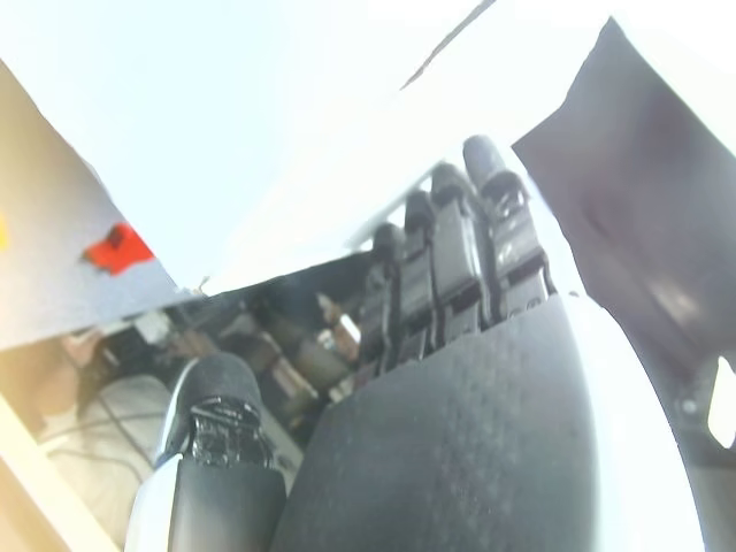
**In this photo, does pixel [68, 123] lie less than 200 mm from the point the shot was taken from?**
yes

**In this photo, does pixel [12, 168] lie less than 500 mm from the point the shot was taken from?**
yes

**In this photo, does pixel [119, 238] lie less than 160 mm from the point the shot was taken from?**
no

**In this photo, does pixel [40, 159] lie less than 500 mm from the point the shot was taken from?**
yes

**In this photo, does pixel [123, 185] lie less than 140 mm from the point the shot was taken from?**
yes

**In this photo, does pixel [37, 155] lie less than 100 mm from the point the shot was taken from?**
no

